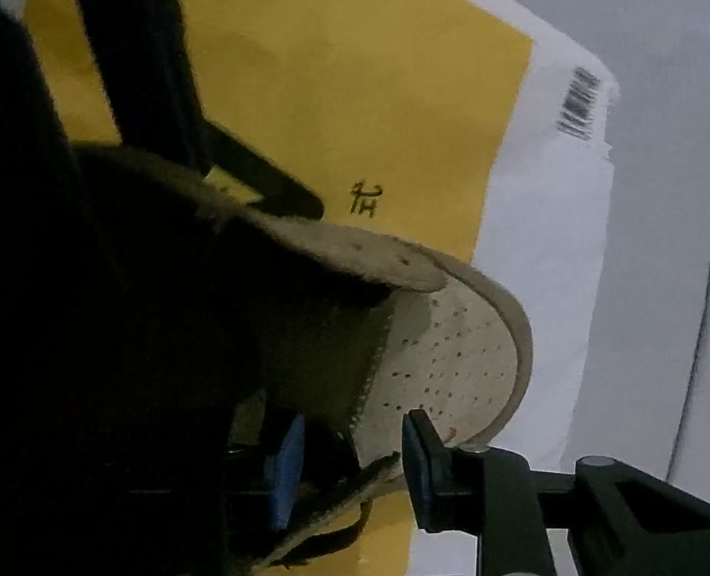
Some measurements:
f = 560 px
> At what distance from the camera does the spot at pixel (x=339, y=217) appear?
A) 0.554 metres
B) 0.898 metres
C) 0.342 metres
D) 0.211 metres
D)
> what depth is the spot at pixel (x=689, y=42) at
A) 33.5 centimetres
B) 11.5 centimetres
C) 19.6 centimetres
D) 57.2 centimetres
A)
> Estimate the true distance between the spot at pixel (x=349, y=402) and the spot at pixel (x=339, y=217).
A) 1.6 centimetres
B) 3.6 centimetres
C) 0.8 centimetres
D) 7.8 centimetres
D)
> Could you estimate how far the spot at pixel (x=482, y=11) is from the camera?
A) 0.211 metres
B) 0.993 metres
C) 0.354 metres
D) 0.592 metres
A)
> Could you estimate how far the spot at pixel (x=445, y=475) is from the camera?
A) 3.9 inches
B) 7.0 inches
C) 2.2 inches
A)
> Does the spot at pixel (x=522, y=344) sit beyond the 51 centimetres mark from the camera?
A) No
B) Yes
A)
